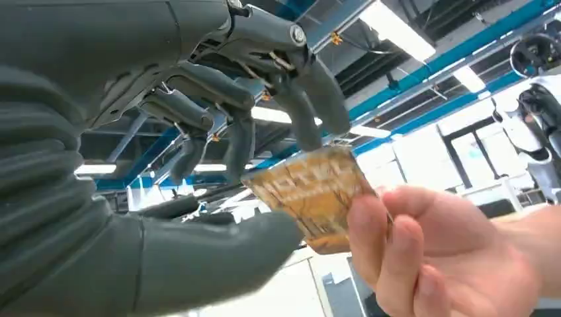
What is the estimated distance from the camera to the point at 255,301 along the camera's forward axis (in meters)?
0.375
